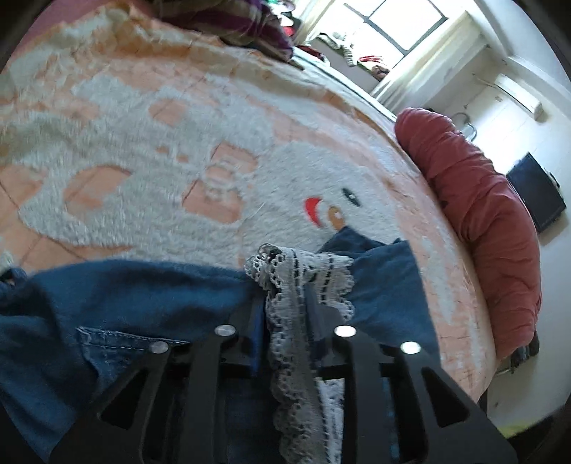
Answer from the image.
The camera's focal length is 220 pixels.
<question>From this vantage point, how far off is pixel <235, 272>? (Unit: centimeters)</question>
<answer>12.2 cm</answer>
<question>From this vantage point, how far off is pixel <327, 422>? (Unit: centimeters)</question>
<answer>7.5 cm</answer>
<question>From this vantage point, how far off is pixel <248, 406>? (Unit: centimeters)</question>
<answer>8.1 cm</answer>
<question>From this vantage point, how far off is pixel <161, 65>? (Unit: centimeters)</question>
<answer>22.4 cm</answer>
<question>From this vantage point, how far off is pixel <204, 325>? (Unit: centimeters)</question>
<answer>9.4 cm</answer>
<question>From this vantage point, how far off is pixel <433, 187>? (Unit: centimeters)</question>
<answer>65.8 cm</answer>
